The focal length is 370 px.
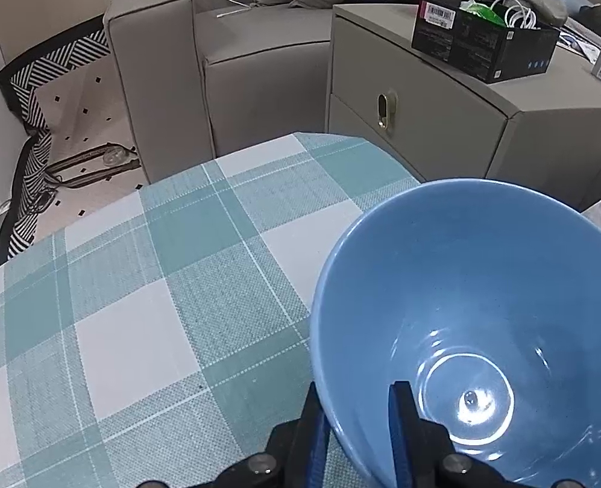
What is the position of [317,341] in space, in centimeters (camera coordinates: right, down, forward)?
(0.5, 3.1, 11.5)

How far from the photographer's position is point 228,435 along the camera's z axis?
176 mm

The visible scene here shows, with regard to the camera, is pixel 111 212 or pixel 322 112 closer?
pixel 111 212

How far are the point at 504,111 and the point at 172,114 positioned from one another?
0.710m

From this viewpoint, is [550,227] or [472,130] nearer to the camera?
[550,227]

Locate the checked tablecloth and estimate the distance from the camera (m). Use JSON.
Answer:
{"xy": [122, 319], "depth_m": 0.226}

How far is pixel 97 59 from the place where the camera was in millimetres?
1188

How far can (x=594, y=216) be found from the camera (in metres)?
0.402

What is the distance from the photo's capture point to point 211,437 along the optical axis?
176mm

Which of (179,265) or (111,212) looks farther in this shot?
(111,212)

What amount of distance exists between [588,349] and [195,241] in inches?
10.29

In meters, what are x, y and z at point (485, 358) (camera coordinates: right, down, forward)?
(0.099, 0.060, 0.174)

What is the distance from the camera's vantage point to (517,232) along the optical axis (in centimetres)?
16.8

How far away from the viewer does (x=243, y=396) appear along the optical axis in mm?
190

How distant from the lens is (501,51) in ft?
1.045

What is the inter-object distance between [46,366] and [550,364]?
1.042 ft

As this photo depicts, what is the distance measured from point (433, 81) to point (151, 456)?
48.2 centimetres

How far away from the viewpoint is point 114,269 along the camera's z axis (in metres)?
0.253

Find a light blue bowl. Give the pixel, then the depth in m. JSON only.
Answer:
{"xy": [489, 329], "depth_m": 0.178}
